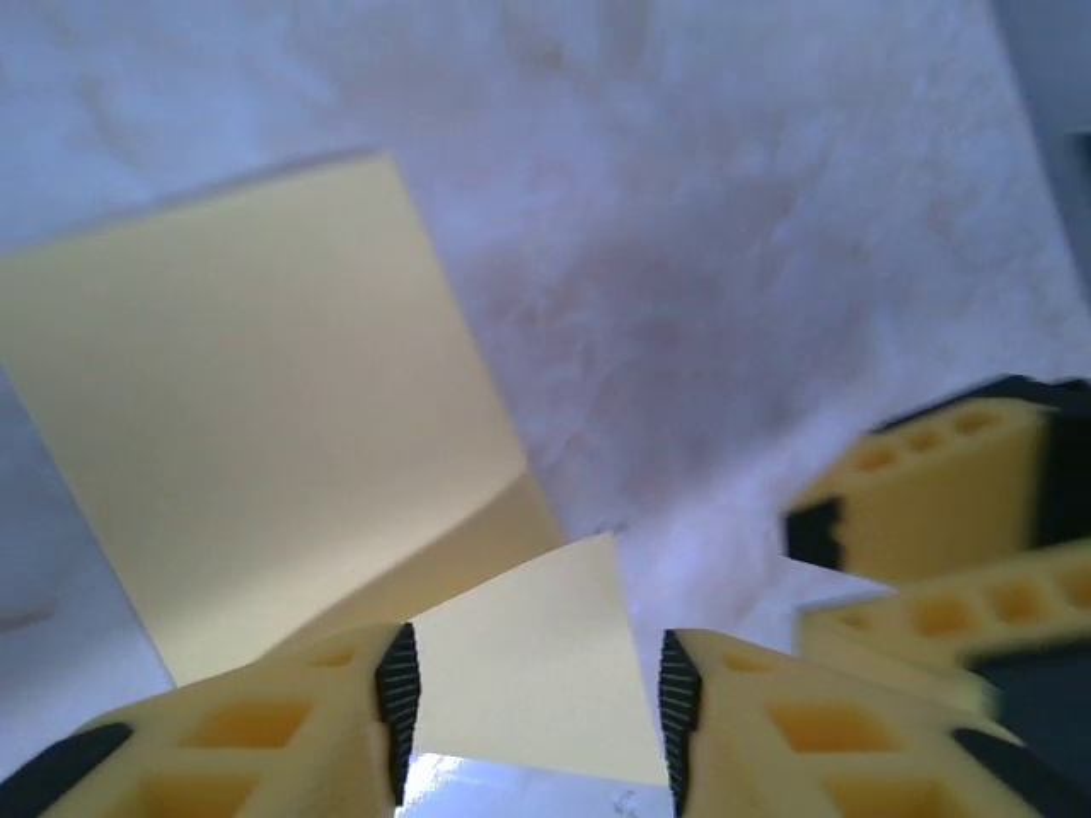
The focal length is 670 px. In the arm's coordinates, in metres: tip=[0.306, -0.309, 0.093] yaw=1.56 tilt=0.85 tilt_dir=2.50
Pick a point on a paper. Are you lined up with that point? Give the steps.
Paper: at (258, 443)
Spot straight below the gripper: (349, 612)
Error right in the image: about -0.024 m
Error up in the image: about 0.039 m
Image right, in the arm's axes = (cos(yaw), sin(yaw)) = (cos(1.56), sin(1.56)) = (0.011, 1.000)
Image up, in the arm's axes = (-sin(yaw), cos(yaw)) = (-1.000, 0.011)
Move = error right * image right + error up * image up = -0.024 * (0.011, 1.000) + 0.039 * (-1.000, 0.011) = (-0.039, -0.024) m
Target = tip + move = (0.306, -0.309) + (-0.039, -0.024) = (0.267, -0.333) m
Distance to move = sqrt((-0.039)^2 + (-0.024)^2) = 0.046 m
Lined up (within 0.02 m)? 0.046 >= 0.02, so no
